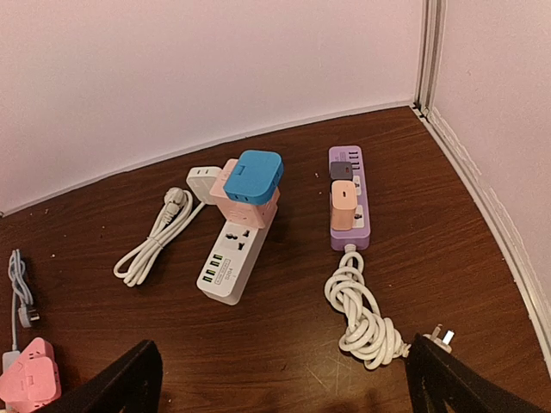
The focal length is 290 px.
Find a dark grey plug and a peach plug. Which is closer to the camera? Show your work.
Dark grey plug: at (342, 170), depth: about 35.3 cm
Peach plug: at (343, 204), depth: about 31.4 cm
Depths: 31.4 < 35.3
Answer: peach plug
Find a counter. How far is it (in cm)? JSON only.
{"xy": [284, 344], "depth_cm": 30.5}
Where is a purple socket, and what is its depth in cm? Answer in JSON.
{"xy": [349, 239], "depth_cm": 33.9}
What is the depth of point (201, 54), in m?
0.423
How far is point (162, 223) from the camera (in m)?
0.409
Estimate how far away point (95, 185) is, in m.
0.546
